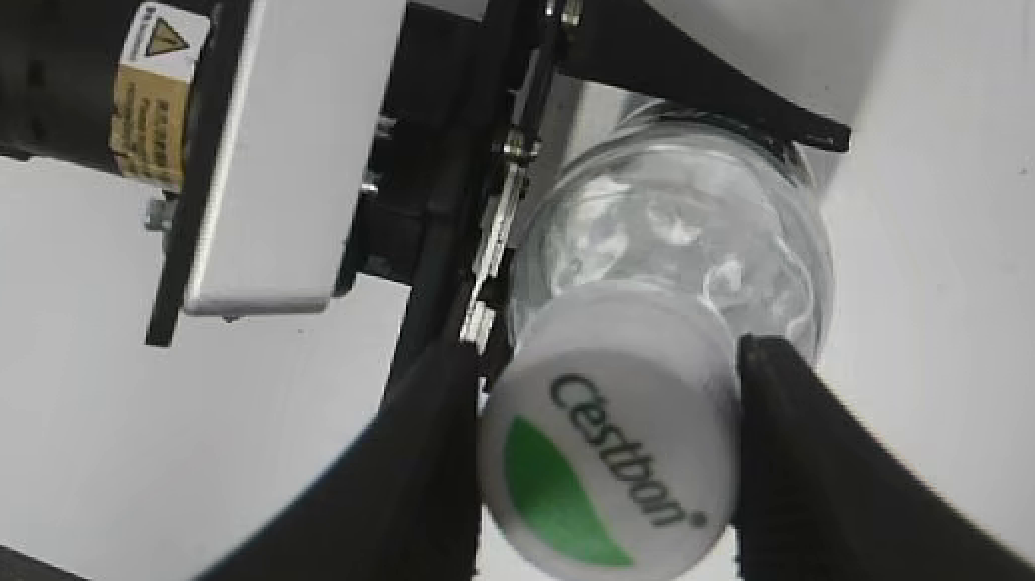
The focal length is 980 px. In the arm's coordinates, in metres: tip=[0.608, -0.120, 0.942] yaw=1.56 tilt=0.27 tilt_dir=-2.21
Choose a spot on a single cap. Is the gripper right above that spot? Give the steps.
Single cap: at (608, 458)
Spot straight below the gripper: (613, 419)
Offset right in the picture ≈ 0.001 m
Offset up in the picture ≈ -0.001 m
Picture right, in the arm's axes = (cos(yaw), sin(yaw)) = (cos(1.56), sin(1.56)) = (0.011, 1.000)
Picture up, in the arm's axes = (-sin(yaw), cos(yaw)) = (-1.000, 0.011)
Move = offset right × picture right + offset up × picture up = 0.001 × (0.011, 1.000) + (-0.001) × (-1.000, 0.011) = (0.001, 0.001) m
New position = tip + move = (0.608, -0.120) + (0.001, 0.001) = (0.609, -0.119) m
Distance to move = √(0.001² + 0.001²) = 0.001 m
Lined up (within 0.02 m)? 0.001 < 0.02, so yes
